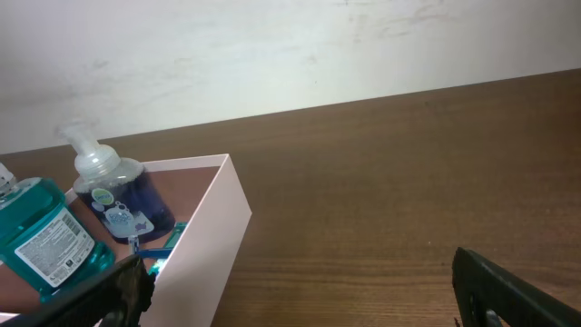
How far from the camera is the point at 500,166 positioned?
1.156 feet

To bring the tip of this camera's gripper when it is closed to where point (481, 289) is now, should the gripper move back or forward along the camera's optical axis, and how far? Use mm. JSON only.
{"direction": "back", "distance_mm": 20}

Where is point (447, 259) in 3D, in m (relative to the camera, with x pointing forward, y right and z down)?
(0.268, 0.146, 0.089)

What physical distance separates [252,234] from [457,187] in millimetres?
246

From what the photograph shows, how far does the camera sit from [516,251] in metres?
0.260

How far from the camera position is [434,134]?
0.440 m

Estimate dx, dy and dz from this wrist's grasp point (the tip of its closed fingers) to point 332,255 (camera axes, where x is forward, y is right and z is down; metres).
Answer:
(0.204, 0.046, 0.060)

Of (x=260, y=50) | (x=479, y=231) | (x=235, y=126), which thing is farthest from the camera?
(x=235, y=126)

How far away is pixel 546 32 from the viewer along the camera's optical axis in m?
0.491

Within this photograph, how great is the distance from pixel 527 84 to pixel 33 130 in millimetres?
1110

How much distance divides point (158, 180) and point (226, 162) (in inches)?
4.37

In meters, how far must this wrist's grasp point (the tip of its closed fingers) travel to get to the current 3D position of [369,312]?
0.186

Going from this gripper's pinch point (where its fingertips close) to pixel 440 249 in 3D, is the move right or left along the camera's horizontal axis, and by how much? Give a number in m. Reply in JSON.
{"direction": "right", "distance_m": 0.146}

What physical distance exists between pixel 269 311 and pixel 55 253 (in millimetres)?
218

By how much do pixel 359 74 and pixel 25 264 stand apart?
55.6cm

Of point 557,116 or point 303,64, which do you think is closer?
point 557,116

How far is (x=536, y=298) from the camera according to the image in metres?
0.063

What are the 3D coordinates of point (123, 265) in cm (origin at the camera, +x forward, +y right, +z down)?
(8.1, -4.5, 2.8)

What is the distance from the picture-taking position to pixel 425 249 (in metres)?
0.282

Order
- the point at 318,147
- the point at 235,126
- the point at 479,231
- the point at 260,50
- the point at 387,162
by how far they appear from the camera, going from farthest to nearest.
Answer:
the point at 235,126, the point at 260,50, the point at 318,147, the point at 387,162, the point at 479,231

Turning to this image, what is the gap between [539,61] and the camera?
516 mm

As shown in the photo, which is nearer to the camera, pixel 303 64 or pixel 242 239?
pixel 242 239

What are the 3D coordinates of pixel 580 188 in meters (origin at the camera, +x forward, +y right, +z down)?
(0.302, 0.303, 0.027)

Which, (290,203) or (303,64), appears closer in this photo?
(290,203)

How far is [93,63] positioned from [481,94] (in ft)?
2.559

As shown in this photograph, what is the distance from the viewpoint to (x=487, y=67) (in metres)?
0.533

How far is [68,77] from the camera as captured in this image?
665 mm
